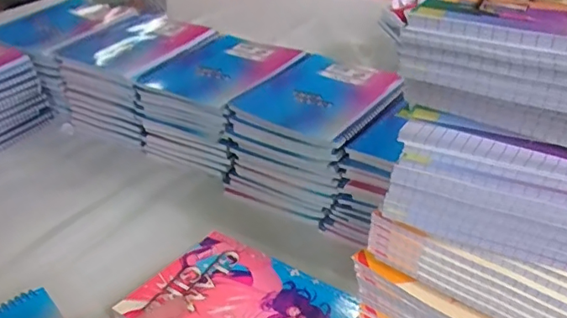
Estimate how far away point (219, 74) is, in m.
0.784
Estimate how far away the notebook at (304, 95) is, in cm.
71.8
